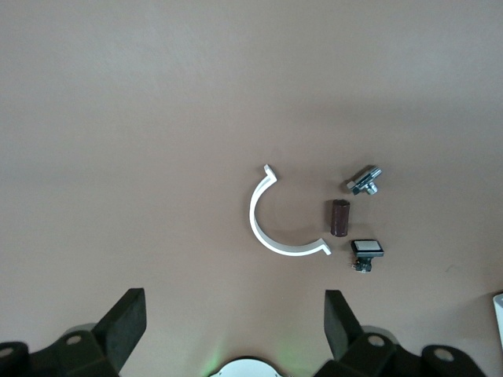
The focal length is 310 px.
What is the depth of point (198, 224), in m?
0.562
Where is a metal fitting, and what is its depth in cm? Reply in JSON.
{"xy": [364, 184], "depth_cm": 51.1}
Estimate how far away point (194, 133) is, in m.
0.504
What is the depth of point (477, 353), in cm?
65.9
